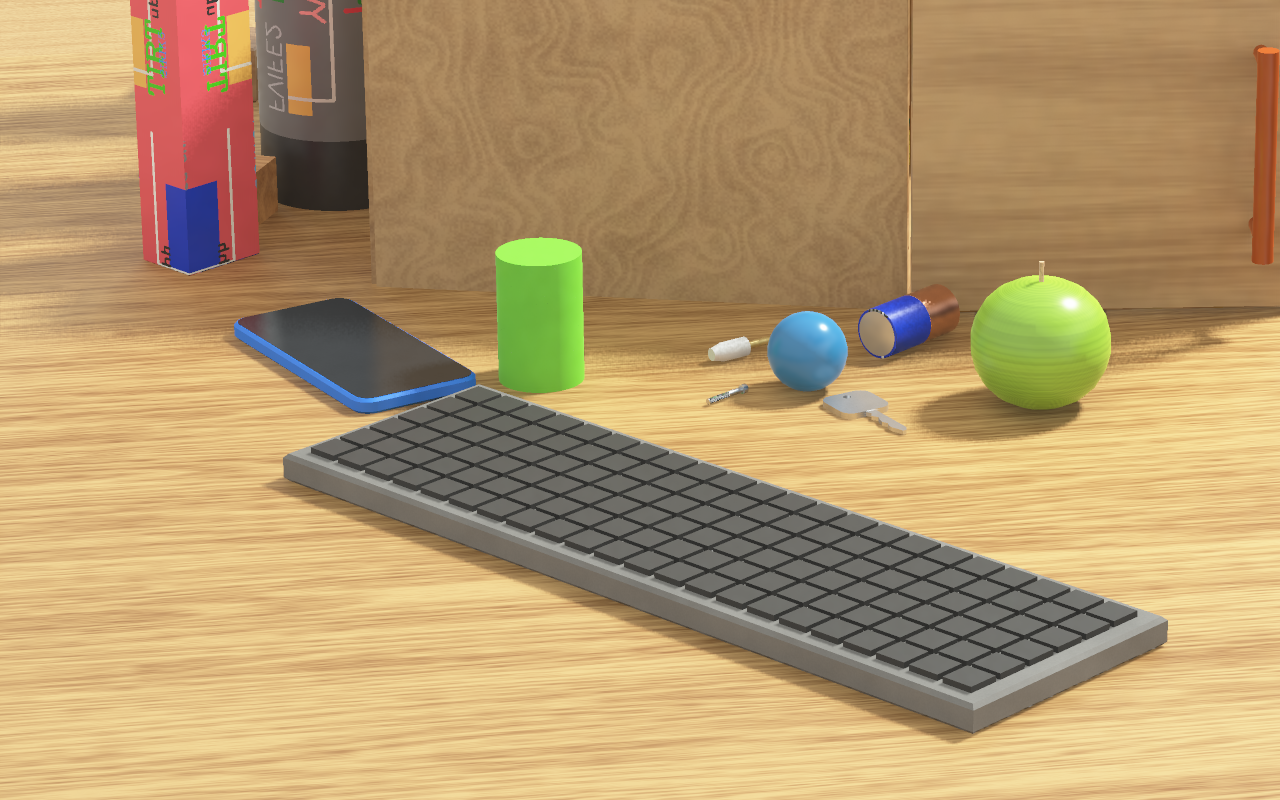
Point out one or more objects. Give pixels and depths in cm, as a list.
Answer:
- ball [807, 351]: 253.4 cm
- plug [735, 348]: 259.7 cm

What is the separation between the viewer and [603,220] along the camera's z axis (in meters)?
2.678

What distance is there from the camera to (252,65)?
301.0 cm

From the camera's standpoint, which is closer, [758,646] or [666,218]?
[758,646]

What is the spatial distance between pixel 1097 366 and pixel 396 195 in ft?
1.335

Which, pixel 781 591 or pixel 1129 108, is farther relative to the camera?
pixel 1129 108

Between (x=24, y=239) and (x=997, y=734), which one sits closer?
(x=997, y=734)

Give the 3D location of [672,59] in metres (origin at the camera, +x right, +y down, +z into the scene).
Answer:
(0.017, -0.175, 2.640)

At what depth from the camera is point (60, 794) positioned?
6.992 feet

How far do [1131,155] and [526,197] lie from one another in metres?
0.315

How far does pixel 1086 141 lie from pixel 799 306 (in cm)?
17.5

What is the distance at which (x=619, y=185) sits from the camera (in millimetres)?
2670

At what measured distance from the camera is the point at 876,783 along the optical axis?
212.9cm

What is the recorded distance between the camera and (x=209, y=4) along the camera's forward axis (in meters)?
2.696

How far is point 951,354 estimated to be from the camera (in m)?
2.604

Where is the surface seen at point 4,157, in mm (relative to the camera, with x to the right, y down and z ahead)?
(-362, -138, 2929)

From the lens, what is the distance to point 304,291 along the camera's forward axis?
270.8cm

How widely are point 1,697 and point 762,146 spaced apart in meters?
0.602
